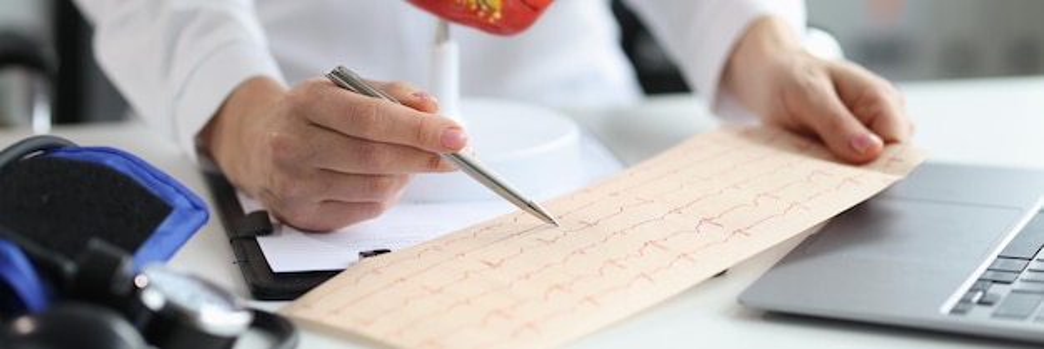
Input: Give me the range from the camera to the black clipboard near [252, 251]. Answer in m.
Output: 1.053
